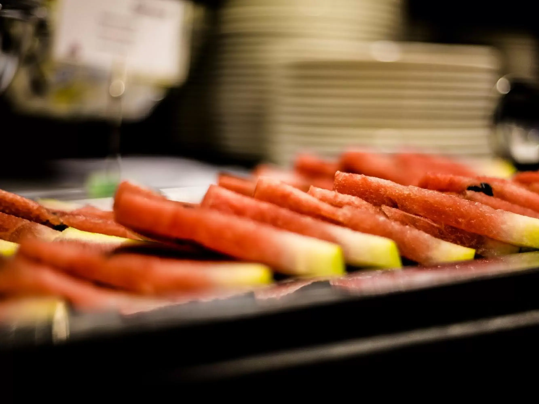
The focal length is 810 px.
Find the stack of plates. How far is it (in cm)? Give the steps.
Position in the image: (381, 97)
Edges: (270, 101), (494, 94)
Size in the image = √((494 − 270)² + (101 − 94)²) = 224 px
Real size ≈ 21.6 cm
Distance from the camera = focal length × real size ÷ size in the image = 810 × 21.6 ÷ 224 = 78.1 cm
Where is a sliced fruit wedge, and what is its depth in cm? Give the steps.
Position in the image: (144, 269)
Edges: (19, 253), (270, 282)
Size in the image = √((270 − 19)² + (282 − 253)²) = 253 px
Real size ≈ 10.3 cm
Distance from the camera = focal length × real size ÷ size in the image = 810 × 10.3 ÷ 253 = 33.0 cm
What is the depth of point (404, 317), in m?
0.334
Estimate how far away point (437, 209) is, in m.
0.393
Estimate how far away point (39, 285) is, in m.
0.307
